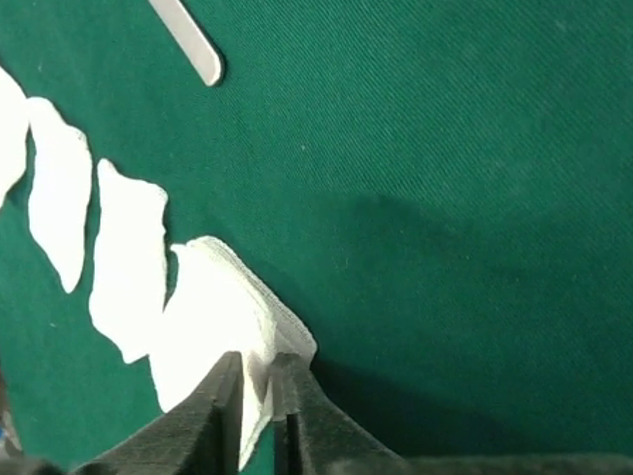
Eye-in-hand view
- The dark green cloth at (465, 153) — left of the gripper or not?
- No
